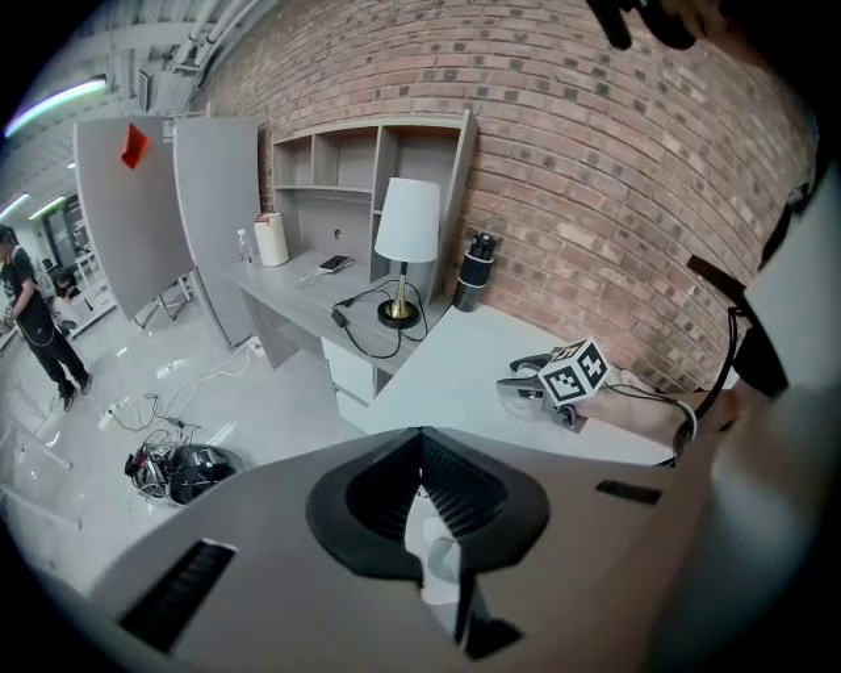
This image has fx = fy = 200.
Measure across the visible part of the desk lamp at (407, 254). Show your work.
True size ≈ 14.0 cm
Edges: (374, 247), (432, 260)
Size in the image = √((432 - 374)² + (260 - 247)²) = 59 px
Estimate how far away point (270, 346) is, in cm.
106.0
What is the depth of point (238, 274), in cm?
68.6
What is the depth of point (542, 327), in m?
0.69
